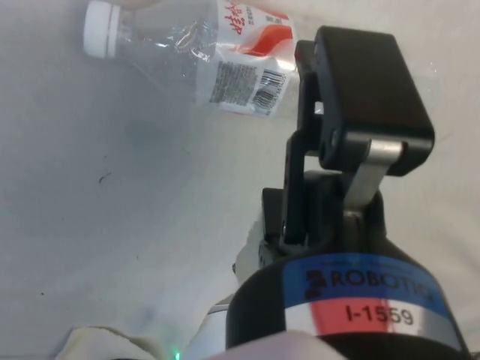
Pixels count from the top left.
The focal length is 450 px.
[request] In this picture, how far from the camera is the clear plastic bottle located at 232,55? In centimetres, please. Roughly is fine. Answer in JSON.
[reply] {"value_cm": 26}
